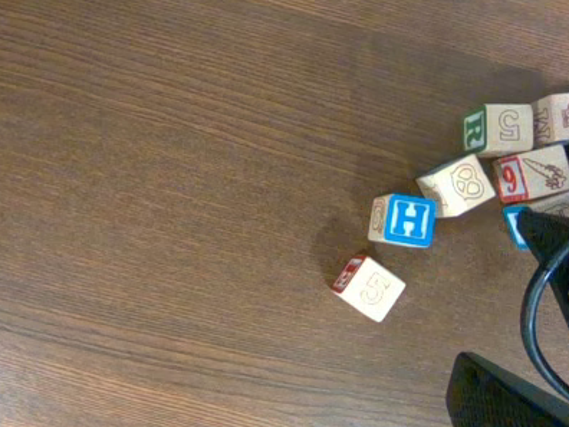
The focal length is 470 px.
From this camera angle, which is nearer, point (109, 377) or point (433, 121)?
point (109, 377)

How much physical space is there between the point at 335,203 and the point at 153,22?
181 millimetres

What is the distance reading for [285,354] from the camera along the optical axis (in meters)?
0.32

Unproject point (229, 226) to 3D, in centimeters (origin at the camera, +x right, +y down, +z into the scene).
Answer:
(-3.9, 0.9, 32.0)

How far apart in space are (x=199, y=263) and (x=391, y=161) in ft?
0.50

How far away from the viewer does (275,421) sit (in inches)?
12.46

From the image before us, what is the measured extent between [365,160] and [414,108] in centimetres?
5.2

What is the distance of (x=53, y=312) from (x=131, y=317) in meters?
0.05

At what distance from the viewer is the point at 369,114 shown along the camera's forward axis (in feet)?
1.11

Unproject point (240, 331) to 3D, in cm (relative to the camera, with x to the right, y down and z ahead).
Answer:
(-3.1, 8.0, 31.7)

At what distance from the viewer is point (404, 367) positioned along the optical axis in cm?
33.2

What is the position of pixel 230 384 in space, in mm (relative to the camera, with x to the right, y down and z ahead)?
(-37, 116, 313)

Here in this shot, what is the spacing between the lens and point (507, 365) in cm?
34.4

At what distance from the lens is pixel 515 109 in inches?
12.65

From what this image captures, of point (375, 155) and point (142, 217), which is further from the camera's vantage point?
point (375, 155)

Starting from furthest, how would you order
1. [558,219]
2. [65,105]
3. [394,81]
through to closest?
1. [394,81]
2. [65,105]
3. [558,219]

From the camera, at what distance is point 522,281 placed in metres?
0.35

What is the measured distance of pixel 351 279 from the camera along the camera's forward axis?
0.30 m

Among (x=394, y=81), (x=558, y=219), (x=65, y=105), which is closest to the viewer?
(x=558, y=219)

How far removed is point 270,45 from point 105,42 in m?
0.12

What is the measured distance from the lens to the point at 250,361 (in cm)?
31.6

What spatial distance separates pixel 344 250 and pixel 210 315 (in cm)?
10.2
